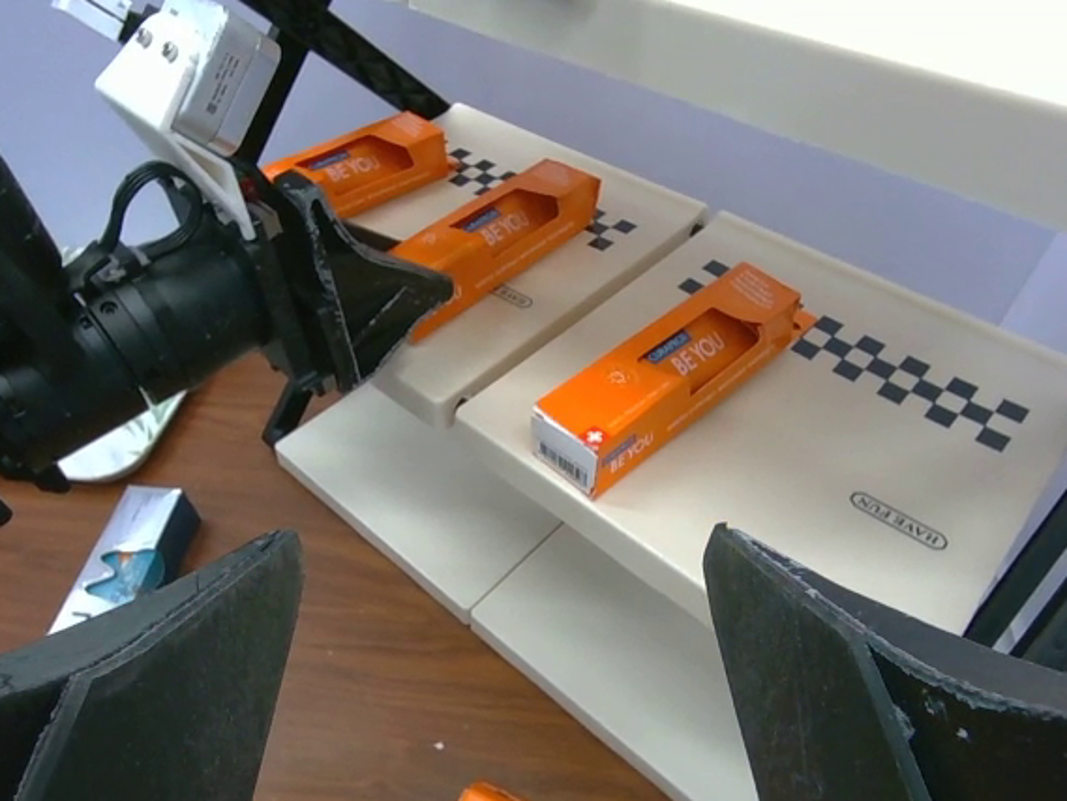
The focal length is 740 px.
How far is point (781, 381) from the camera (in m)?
0.373
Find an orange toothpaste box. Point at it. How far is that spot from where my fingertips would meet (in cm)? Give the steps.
Where the fingertips would meet: pixel (501, 543), depth ≈ 14.9 cm
Orange toothpaste box: pixel (527, 216), depth ≈ 43.5 cm
Ahead = object depth - fingertip depth = 43.5 - 14.9 = 28.6 cm
Right of the fingertips ≈ 1.3 cm
Down from the fingertips ≈ -15.8 cm
Total distance = sqrt(ahead^2 + right^2 + down^2) = sqrt(28.6^2 + 1.3^2 + (-15.8)^2) = 32.7 cm
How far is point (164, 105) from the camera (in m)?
0.241
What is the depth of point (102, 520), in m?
0.606
